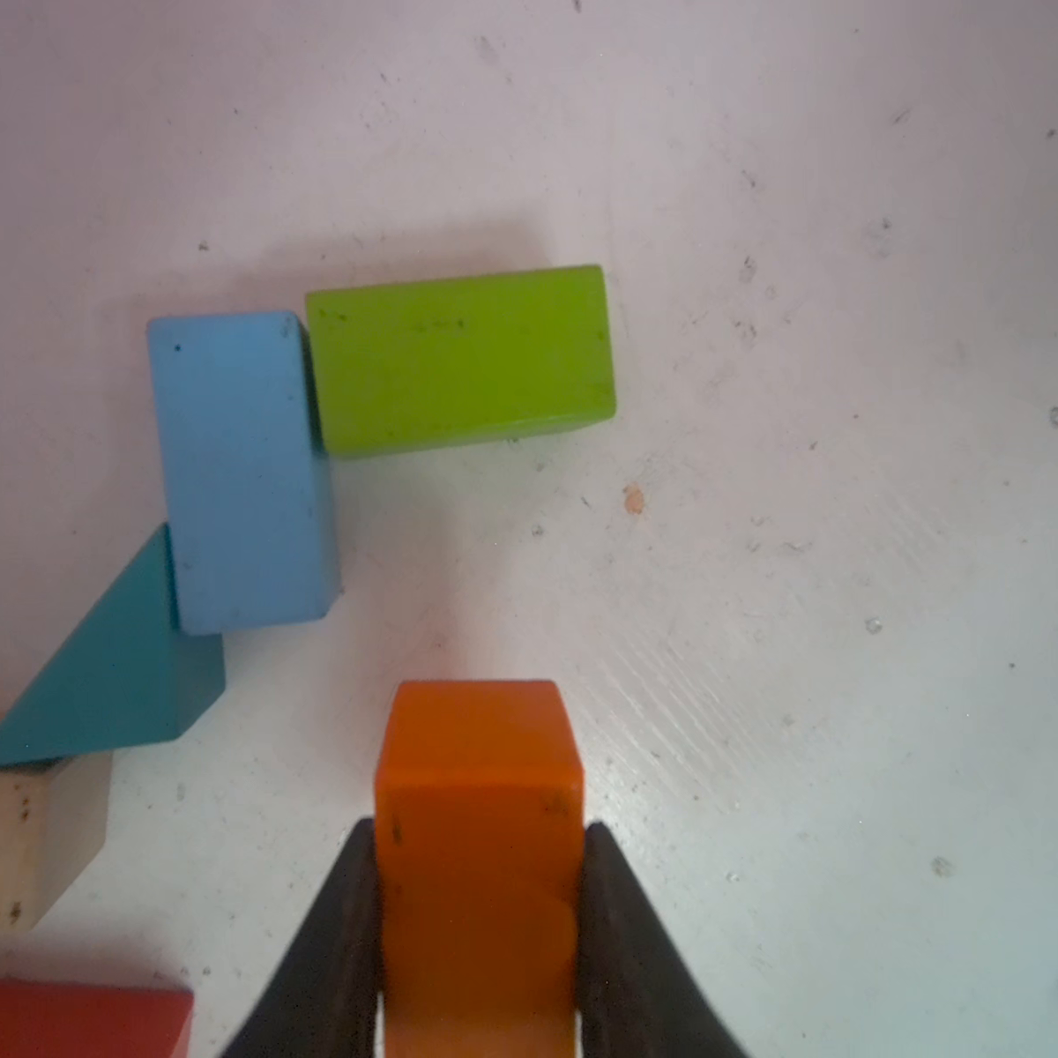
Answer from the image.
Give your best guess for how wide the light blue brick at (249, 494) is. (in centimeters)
3.0 cm
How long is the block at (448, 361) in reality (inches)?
2.3 in
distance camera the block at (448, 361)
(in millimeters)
117 mm
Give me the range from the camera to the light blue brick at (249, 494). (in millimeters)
114 mm
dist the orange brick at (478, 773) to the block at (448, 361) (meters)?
0.072 m
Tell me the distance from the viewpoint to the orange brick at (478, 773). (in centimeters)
7.7 cm
